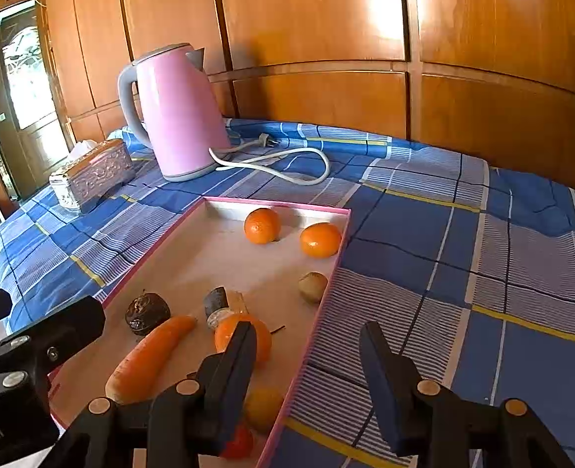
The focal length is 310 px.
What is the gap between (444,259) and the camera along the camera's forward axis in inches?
11.10

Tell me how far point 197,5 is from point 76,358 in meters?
0.702

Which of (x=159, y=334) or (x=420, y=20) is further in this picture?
(x=420, y=20)

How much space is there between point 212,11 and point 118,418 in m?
0.719

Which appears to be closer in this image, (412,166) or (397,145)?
(412,166)

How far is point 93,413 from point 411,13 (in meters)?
0.553

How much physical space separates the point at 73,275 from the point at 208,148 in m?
0.309

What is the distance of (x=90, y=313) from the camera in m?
0.107

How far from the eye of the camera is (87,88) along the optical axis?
935 millimetres

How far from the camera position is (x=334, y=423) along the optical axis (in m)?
0.168

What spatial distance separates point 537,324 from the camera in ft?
0.637

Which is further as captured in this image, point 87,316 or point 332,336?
point 332,336

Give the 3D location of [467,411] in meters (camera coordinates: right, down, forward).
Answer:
(0.049, 0.049, 0.063)

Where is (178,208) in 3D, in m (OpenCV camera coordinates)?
(-0.166, -0.040, 0.442)

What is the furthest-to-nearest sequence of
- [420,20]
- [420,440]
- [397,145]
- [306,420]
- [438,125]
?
[397,145] → [438,125] → [420,20] → [306,420] → [420,440]

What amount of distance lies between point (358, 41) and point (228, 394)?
1.737ft

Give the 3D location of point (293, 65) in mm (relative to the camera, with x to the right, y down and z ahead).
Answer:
(7, -323, 523)

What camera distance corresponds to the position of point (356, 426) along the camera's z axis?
0.164 m

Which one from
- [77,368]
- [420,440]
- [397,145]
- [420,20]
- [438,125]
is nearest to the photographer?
[420,440]

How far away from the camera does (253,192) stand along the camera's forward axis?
1.455ft

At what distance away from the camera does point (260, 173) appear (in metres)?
0.488

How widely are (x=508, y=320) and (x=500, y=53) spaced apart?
0.386 metres

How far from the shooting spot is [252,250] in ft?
1.065
